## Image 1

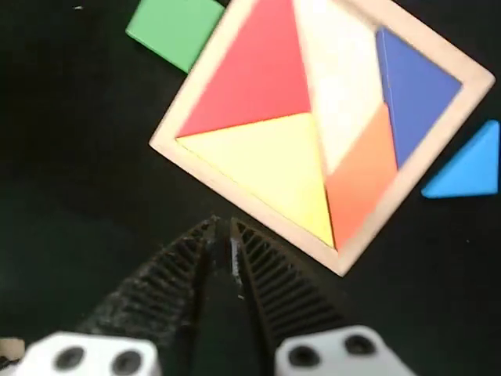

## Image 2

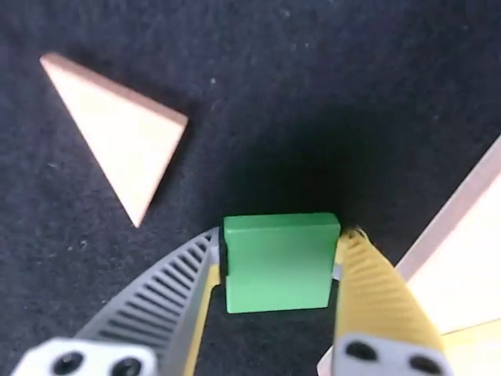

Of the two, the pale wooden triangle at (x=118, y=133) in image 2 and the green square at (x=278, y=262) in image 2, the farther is the green square.
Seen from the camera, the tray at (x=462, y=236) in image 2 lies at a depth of 107 mm.
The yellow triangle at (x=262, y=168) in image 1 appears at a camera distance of 188 mm.
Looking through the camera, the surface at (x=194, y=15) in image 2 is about 82 mm away.
